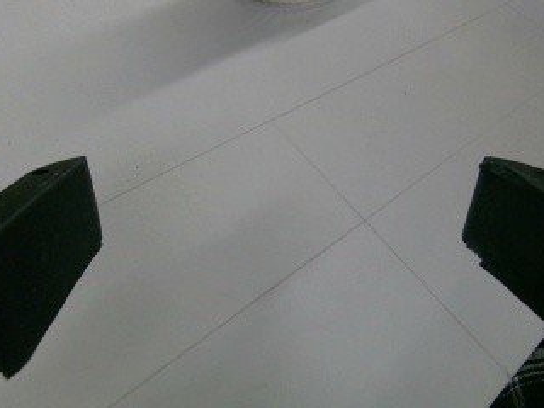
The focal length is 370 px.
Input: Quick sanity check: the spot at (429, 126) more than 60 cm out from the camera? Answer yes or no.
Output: no
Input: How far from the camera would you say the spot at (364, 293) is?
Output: Approximately 20.2 cm.
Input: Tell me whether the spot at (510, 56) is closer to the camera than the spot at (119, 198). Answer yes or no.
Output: no
